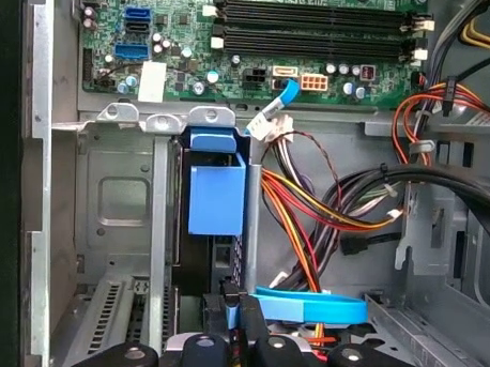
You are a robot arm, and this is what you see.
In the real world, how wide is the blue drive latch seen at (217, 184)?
0.021 metres
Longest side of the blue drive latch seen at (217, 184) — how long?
0.040 metres
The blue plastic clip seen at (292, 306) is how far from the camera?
0.167 metres
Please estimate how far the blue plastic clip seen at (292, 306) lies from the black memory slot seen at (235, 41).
0.183 metres
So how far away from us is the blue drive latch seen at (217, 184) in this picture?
0.159 metres
